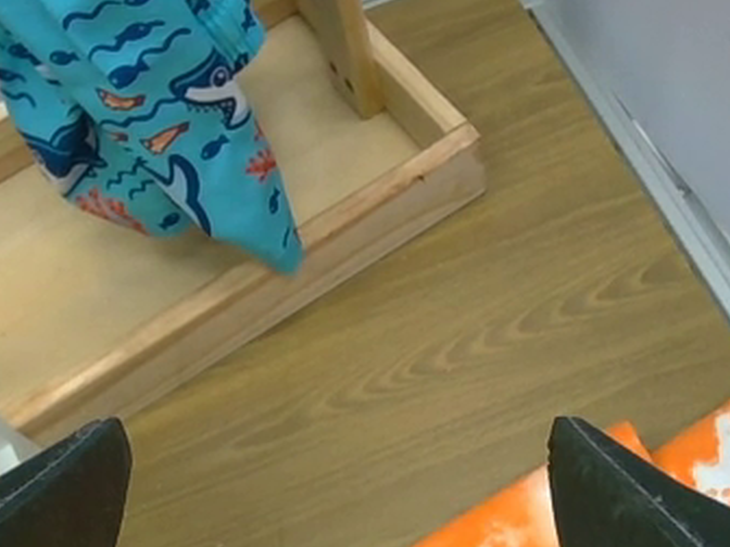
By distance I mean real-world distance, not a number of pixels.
Euclidean pixel 277,493–pixel 416,244 - 177 millimetres.
Euclidean pixel 207,348–pixel 437,146 - 179 millimetres.
Euclidean pixel 459,215–pixel 455,202 - 11 millimetres.
pixel 459,215 distance from viewpoint - 543 millimetres.
